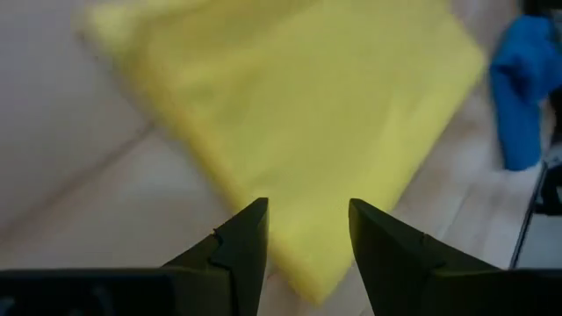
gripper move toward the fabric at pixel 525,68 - right 10.0 inches / up 1.8 inches / forward 9.1 inches
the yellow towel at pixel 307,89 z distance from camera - 6.5 inches
